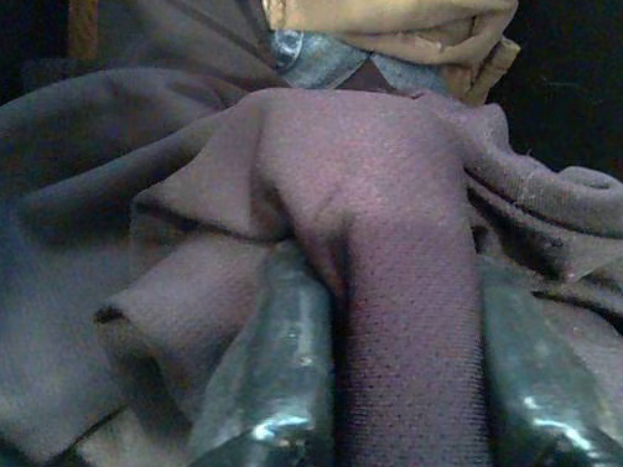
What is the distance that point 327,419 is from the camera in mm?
58

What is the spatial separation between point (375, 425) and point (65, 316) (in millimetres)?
86

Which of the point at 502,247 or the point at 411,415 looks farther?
the point at 502,247

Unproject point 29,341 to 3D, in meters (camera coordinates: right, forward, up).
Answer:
(-0.063, 0.116, -0.024)

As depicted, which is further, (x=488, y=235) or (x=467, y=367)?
(x=488, y=235)

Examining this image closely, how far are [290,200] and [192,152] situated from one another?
52 millimetres

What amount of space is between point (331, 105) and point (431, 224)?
0.099 feet

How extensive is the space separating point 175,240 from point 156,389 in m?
0.034

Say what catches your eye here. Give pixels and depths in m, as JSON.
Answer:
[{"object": "purple cloth", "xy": [398, 327], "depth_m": 0.065}]

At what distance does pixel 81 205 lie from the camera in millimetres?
125

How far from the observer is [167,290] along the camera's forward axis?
0.304ft

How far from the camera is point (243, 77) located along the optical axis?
0.573 ft

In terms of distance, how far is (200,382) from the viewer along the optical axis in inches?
3.33

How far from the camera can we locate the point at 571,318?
0.325ft

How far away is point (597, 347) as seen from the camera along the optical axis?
9.0cm

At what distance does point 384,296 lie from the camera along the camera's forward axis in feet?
0.219

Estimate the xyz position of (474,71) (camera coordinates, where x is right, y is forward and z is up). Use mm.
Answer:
(75, 224, 75)
